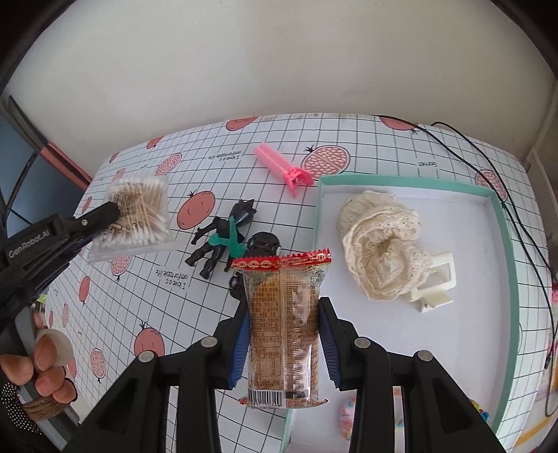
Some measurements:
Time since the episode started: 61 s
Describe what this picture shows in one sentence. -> Black robot grippers hold packaged items over a table with a patterned cloth, where a tray and several small objects are laid out.
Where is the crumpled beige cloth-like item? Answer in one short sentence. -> It is in the white tray with the green rim.
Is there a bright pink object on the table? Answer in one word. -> Yes
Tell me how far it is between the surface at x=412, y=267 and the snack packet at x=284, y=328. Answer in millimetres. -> 106 mm
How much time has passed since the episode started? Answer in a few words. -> 61 seconds
